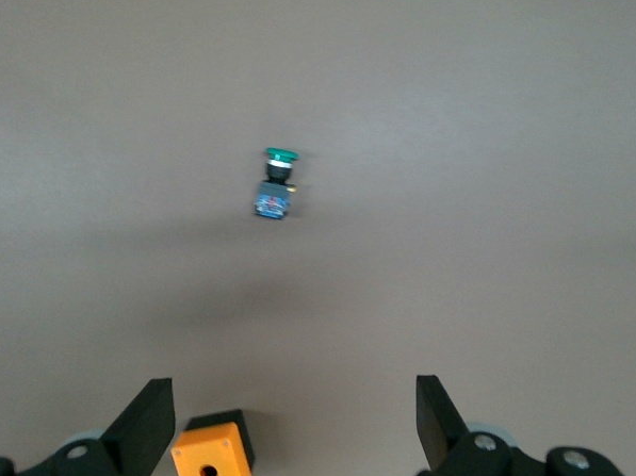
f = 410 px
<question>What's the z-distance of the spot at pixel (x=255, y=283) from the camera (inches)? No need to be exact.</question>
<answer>20 inches</answer>
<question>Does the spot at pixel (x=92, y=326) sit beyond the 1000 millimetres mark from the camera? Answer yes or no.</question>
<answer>No</answer>
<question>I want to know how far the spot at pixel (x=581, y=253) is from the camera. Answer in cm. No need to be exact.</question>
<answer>49 centimetres</answer>
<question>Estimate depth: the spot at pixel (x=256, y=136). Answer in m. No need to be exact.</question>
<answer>0.49 metres</answer>
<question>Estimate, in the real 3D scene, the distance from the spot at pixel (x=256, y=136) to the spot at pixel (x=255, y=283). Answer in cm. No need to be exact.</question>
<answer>18 centimetres</answer>
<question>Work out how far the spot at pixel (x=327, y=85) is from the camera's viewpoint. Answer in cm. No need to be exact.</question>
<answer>47 centimetres</answer>
